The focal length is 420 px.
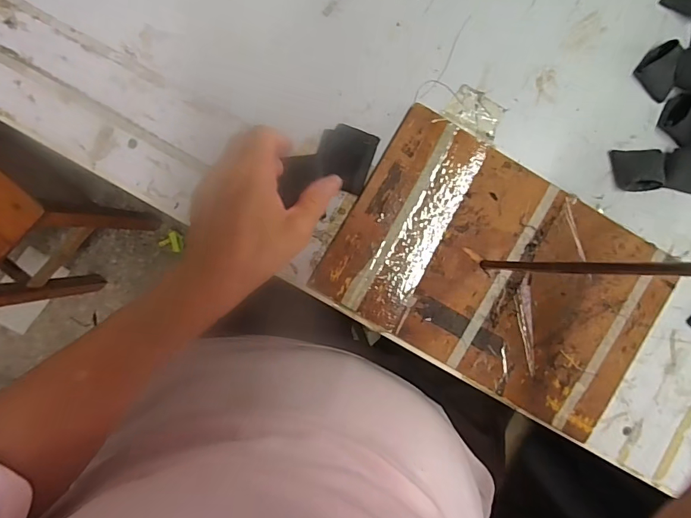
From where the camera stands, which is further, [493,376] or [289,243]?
[493,376]

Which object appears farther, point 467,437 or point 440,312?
point 467,437

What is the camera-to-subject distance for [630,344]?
352 mm

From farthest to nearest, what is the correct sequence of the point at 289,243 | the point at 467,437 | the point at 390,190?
the point at 467,437
the point at 390,190
the point at 289,243

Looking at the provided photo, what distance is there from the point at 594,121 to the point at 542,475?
0.762m

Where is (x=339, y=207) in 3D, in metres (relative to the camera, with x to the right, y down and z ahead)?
(-0.004, -0.045, 0.364)

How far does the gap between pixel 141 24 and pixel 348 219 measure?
240 millimetres

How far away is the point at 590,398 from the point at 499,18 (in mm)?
339

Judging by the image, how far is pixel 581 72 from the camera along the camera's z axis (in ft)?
1.161

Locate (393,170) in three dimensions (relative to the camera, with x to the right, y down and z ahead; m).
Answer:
(0.041, -0.074, 0.351)

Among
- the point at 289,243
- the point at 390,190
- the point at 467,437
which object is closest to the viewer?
the point at 289,243

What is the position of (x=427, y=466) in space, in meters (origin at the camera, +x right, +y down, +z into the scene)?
(0.062, 0.154, 0.319)

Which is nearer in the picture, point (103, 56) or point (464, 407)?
point (103, 56)

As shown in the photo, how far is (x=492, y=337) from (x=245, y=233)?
0.723ft

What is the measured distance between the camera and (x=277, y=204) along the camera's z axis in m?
0.285

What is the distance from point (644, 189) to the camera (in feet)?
1.154

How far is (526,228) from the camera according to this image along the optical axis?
0.349 m

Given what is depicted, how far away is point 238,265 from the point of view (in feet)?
0.894

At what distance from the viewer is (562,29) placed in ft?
1.155

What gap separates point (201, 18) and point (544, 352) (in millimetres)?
407

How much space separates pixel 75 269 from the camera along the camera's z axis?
45.35 inches

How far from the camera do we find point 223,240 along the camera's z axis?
27.2cm

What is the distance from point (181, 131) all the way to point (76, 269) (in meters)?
0.977
